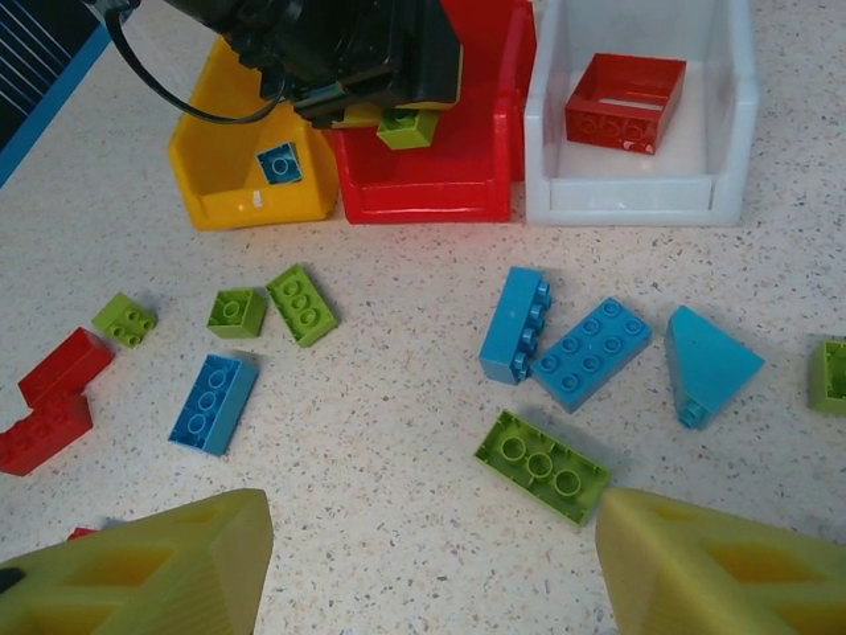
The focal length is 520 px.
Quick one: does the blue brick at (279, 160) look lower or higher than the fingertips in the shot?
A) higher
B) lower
A
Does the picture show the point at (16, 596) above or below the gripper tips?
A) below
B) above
A
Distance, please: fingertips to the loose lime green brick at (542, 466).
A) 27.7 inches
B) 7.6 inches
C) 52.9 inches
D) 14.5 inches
B
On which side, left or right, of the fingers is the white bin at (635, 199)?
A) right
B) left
A
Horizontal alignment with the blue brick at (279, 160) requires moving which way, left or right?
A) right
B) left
B
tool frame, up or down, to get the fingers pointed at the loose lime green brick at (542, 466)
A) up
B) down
B
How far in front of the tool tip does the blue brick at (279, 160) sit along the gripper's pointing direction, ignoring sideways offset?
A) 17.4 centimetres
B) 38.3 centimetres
B
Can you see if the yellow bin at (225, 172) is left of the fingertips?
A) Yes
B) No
A
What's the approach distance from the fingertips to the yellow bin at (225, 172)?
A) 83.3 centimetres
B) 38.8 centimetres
B
